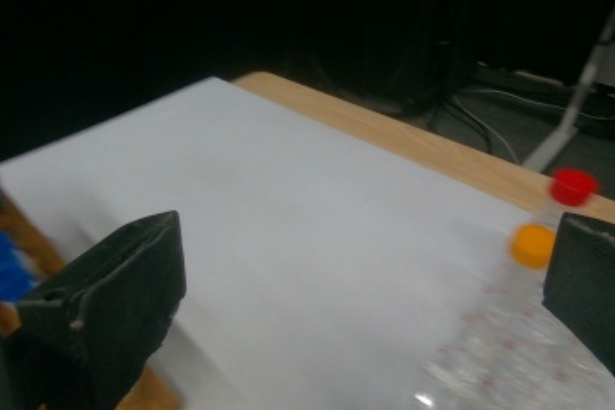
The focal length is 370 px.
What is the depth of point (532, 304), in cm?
20.5
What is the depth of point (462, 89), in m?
1.914
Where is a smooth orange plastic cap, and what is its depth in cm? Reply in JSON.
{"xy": [533, 238], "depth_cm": 17.3}
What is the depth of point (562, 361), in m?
0.183
